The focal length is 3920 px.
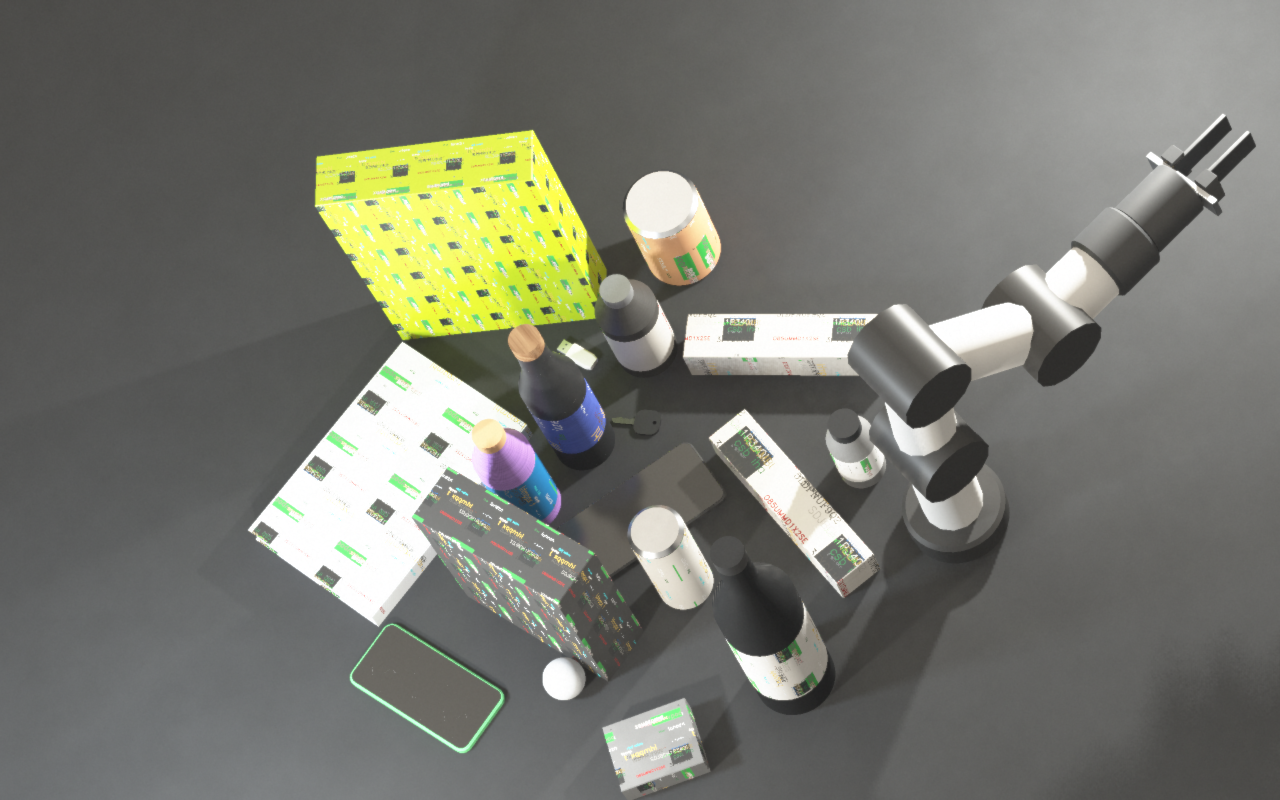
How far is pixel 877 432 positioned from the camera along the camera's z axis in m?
3.489

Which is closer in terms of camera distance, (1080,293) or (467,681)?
(1080,293)

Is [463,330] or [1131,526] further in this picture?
[463,330]

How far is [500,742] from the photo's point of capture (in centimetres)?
365.7

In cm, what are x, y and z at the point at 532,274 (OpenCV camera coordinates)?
(-10.3, -12.0, 373.6)

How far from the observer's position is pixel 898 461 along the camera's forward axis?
11.413ft

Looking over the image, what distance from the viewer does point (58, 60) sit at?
410.0 cm

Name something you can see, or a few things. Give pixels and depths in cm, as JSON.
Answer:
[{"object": "phone", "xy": [427, 688], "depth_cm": 368.8}, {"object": "USB stick", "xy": [578, 355], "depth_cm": 380.1}]

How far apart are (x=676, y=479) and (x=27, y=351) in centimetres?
70.7

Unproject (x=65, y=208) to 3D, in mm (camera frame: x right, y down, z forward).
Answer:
(-590, -197, 4020)

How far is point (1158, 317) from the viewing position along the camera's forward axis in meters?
3.684

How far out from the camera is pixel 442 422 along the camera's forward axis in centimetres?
378.6

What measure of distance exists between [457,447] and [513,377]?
0.097 metres

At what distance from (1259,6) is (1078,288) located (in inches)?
20.83

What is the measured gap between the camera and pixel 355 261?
3.709 m

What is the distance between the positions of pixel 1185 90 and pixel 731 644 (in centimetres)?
74.7

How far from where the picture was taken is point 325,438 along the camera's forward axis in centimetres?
380.8
